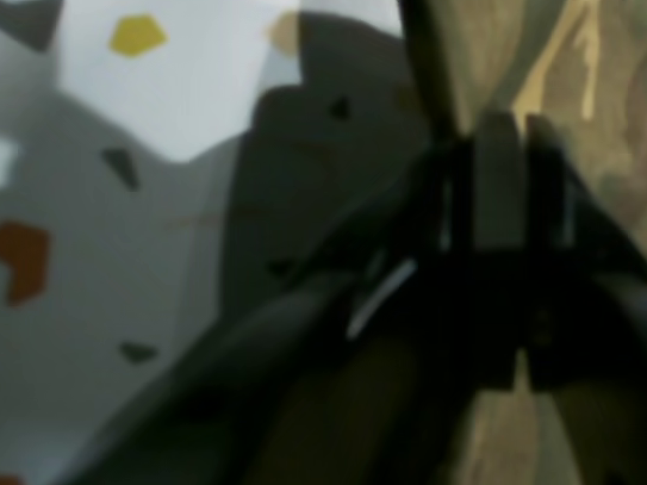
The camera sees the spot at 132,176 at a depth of 0.121 m.
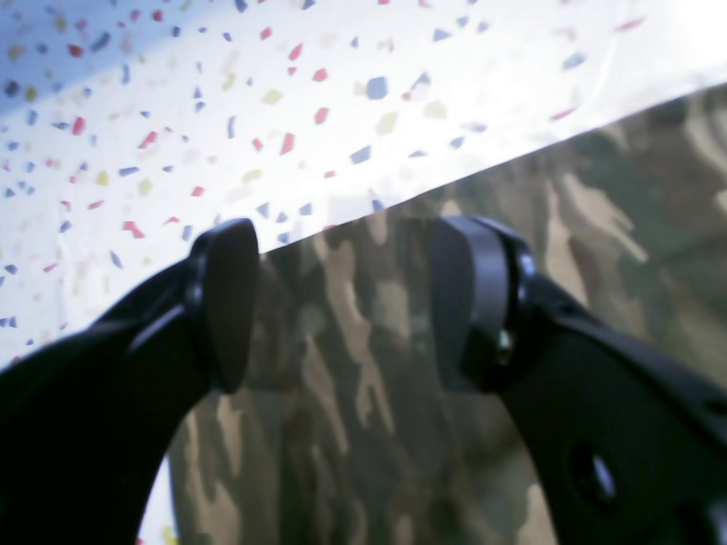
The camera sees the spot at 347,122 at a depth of 0.212 m.
